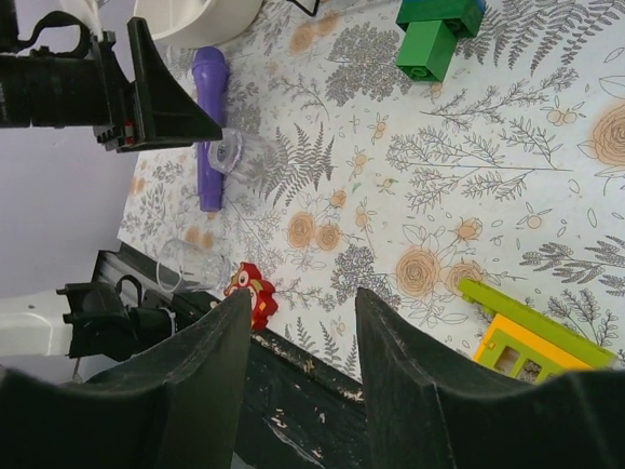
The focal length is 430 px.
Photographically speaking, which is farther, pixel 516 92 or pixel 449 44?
pixel 449 44

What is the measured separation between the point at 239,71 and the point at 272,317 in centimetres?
34.7

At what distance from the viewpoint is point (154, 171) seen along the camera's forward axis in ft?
2.360

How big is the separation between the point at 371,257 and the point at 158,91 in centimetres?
23.7

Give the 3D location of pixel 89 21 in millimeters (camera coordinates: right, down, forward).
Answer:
(-174, -166, 328)

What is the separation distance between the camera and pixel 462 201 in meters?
0.339

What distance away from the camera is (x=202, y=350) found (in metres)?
0.088

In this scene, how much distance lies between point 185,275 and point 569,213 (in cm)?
38.2

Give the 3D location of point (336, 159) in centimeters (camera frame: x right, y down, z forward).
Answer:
(2.4, -7.7, 43.8)

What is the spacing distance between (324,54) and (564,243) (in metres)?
0.325

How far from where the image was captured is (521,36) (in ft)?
1.081

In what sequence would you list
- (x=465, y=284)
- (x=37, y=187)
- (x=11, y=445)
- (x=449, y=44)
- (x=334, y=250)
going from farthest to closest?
(x=37, y=187) > (x=334, y=250) > (x=449, y=44) > (x=465, y=284) > (x=11, y=445)

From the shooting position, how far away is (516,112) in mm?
322

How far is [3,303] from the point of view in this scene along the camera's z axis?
1.451 ft

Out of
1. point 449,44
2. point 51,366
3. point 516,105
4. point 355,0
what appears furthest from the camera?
point 51,366

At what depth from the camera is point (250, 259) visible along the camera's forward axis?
50.2 cm

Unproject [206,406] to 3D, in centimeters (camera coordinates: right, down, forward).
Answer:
(-2.1, 3.4, 8.3)

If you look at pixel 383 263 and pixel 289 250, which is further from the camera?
pixel 289 250

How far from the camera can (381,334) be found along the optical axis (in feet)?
0.327

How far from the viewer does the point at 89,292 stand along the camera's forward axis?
0.505m

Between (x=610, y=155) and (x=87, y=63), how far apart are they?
390mm

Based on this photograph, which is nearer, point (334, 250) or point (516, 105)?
point (516, 105)

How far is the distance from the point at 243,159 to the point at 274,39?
0.165 metres
